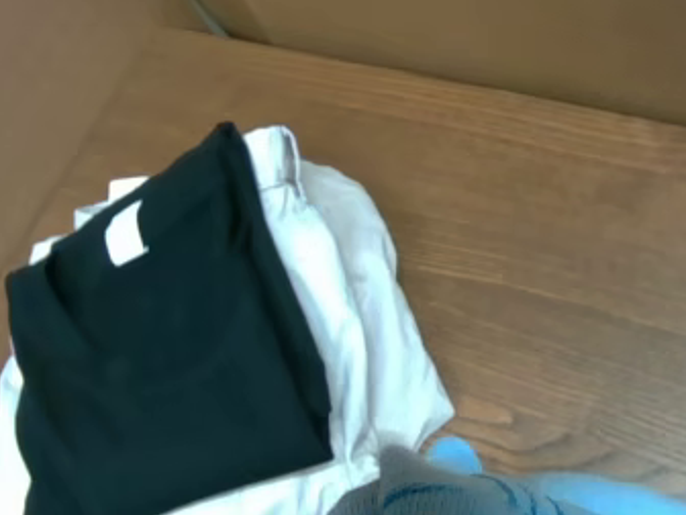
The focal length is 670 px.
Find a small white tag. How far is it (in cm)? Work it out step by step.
Position in the image: (125, 244)
Edges: (122, 208), (127, 259)
Size in the image = sqrt((127 - 122)^2 + (259 - 208)^2) = 51 px
Physical size: about 3.2 cm
Distance = focal length * physical size / size in the image = 670 * 3.2 / 51 = 42.0 cm
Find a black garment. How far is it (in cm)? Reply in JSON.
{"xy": [174, 405], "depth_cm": 37.7}
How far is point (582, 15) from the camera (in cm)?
45.3
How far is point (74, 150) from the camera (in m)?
0.62
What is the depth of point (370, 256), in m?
0.45
